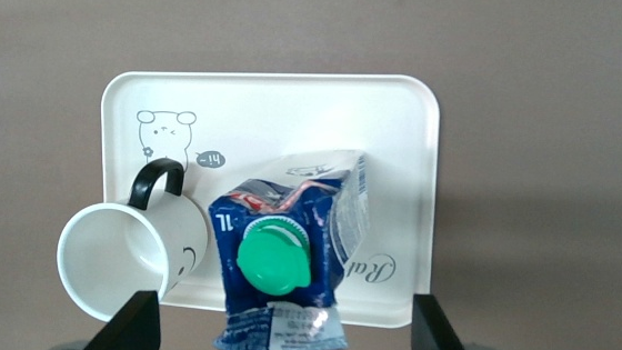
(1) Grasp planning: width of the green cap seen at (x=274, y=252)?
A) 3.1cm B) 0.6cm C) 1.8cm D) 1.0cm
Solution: A
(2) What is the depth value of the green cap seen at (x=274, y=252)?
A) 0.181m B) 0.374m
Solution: A
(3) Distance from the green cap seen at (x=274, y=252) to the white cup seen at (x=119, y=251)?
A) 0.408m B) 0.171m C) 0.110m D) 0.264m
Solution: D
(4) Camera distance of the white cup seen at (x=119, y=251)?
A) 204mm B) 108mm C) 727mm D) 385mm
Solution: D
